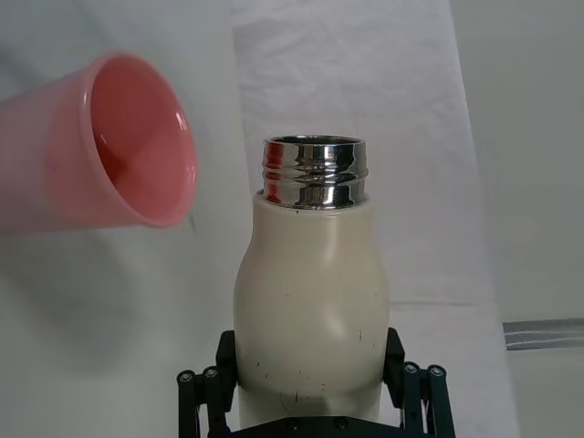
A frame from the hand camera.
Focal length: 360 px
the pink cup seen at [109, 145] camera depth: 17.2 cm.
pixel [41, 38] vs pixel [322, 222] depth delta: 7.3 cm.
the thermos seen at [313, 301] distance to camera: 12.8 cm.
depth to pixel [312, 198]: 12.5 cm.
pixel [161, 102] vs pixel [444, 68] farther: Pixel [444, 68].
